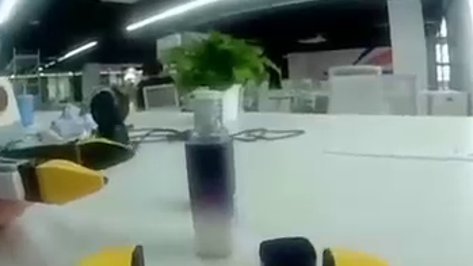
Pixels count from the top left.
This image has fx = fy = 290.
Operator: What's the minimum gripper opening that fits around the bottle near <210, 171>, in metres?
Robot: approx. 0.031 metres
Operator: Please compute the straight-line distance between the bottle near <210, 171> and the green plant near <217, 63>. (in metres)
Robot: approx. 0.746 metres
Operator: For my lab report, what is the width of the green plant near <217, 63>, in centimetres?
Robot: approx. 17.7 centimetres
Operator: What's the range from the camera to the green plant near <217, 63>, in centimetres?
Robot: approx. 89.9 centimetres
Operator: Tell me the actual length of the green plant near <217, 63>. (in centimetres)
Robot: approx. 31.6 centimetres
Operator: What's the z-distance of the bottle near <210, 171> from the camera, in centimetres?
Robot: approx. 18.2 centimetres
